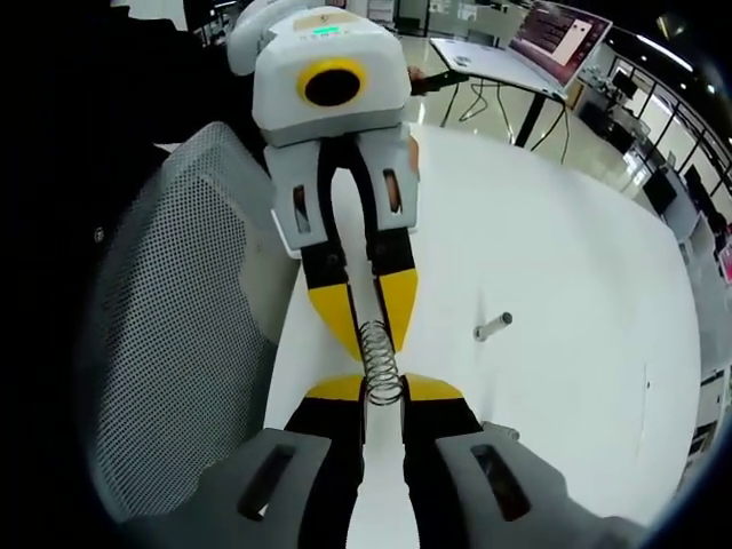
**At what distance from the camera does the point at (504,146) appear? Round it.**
0.40 meters.

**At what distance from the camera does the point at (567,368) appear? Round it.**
0.21 meters.

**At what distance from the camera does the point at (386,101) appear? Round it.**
0.09 meters.

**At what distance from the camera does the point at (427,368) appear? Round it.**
0.22 meters.

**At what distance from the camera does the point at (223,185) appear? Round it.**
0.19 meters.

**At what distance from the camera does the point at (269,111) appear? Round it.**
0.08 meters.

